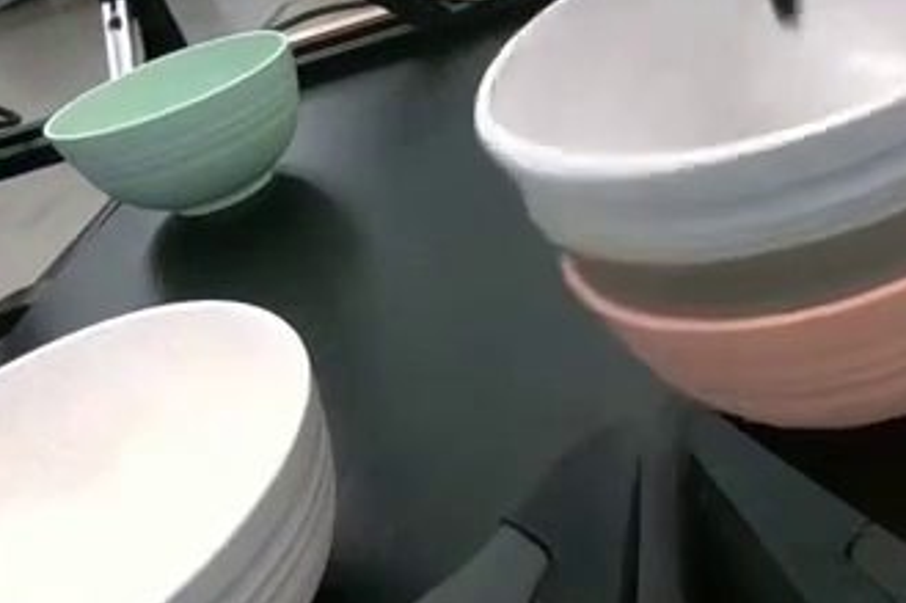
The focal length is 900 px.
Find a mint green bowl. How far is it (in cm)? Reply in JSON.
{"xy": [172, 136], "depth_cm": 47.9}
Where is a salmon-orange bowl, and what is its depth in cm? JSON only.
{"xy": [846, 362], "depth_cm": 19.4}
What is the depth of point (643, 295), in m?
0.205
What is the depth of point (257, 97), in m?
0.505
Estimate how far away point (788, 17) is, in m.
0.224
